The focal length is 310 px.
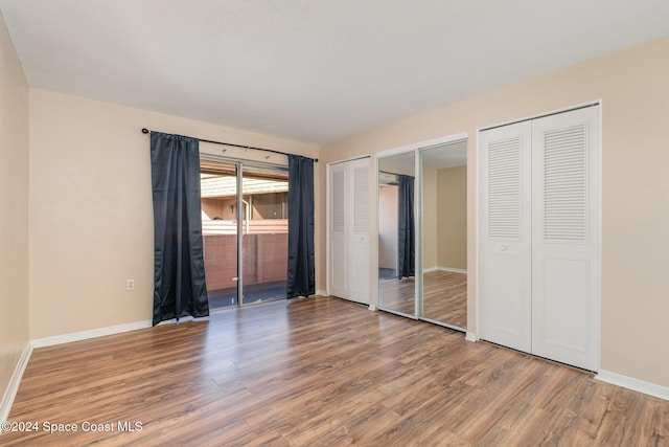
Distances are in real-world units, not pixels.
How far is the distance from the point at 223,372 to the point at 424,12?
9.77 ft

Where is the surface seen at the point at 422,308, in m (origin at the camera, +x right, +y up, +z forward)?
(1.09, -1.05, 3.86)

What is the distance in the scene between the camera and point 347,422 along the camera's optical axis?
1904mm

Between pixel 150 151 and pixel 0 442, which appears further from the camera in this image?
pixel 150 151

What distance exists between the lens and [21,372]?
2492mm

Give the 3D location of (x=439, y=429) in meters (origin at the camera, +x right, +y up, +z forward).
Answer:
(0.62, -1.21, 1.84)

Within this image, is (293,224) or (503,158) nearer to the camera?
(503,158)

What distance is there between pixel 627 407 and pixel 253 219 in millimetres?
4277

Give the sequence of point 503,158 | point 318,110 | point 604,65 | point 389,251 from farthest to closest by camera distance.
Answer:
point 389,251 > point 318,110 > point 503,158 > point 604,65

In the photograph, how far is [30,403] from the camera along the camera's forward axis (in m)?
2.09

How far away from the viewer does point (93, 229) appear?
334cm

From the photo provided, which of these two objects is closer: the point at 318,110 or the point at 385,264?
the point at 318,110

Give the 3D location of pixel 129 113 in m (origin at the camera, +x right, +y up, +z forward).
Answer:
(-2.33, 1.24, 3.54)

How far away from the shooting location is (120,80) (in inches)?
112

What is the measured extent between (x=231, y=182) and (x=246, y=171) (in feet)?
0.92

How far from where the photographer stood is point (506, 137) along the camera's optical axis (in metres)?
3.01

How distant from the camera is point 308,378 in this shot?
7.99 ft

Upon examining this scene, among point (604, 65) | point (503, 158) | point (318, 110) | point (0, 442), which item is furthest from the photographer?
point (318, 110)

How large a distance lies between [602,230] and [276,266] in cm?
396

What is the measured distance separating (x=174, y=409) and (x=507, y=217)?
3.16 metres

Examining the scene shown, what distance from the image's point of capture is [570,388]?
2287mm

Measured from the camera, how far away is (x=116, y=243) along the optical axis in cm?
348

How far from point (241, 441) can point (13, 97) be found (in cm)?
287
